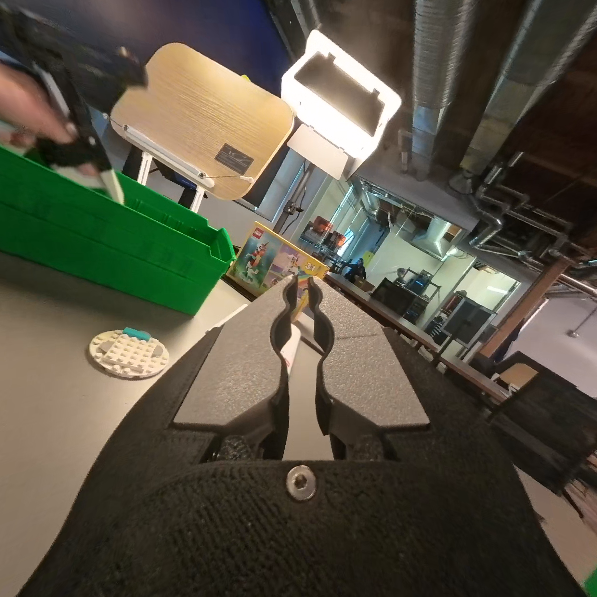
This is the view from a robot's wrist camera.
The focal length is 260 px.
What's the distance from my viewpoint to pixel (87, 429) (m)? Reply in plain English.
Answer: 0.17 meters from the camera.
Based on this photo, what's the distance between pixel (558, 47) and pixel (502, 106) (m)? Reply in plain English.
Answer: About 0.64 meters, straight-line.
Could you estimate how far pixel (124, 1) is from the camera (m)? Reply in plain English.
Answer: Approximately 1.07 meters.
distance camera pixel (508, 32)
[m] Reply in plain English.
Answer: 2.21 meters.
